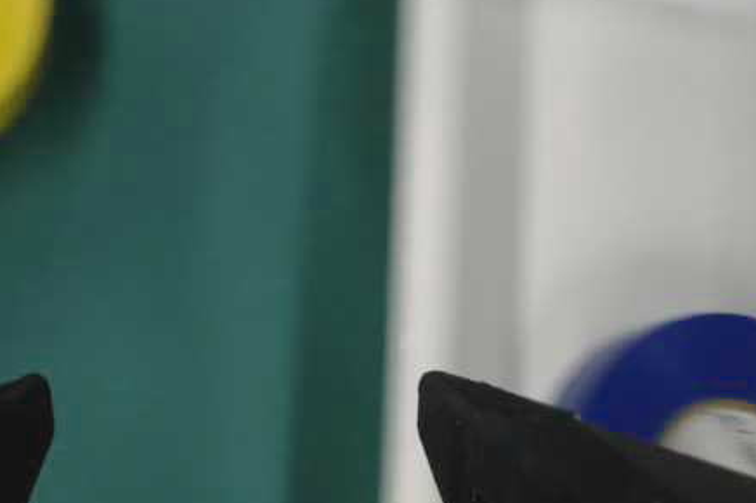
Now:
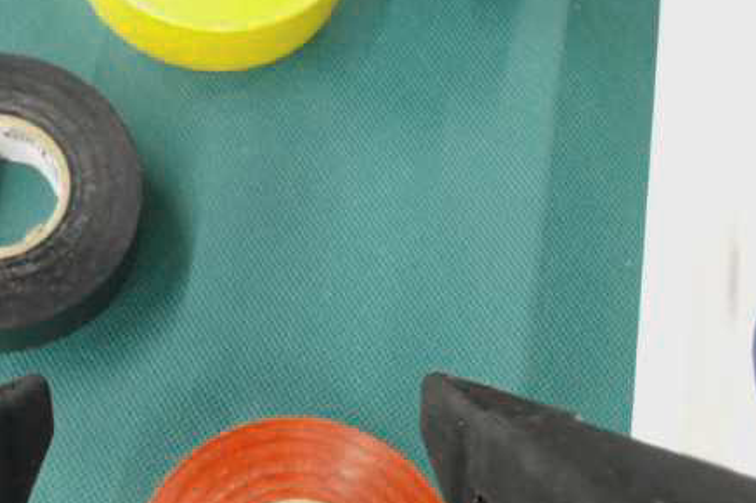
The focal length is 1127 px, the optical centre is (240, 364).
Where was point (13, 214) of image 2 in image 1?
out of view
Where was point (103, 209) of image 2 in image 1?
out of view
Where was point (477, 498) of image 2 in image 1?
on the gripper
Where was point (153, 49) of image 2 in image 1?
out of view
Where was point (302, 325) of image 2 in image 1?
hidden
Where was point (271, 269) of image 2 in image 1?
out of view
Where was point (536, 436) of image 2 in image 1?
on the gripper
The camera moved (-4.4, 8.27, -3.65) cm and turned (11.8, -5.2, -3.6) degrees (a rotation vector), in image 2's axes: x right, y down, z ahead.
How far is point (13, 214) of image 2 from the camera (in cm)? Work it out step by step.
Match in image 1: out of view, so can't triangulate
Estimated depth ≈ 27.4 cm
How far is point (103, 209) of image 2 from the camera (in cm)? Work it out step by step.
Match in image 1: out of view, so can't triangulate
Estimated depth ≈ 25.7 cm
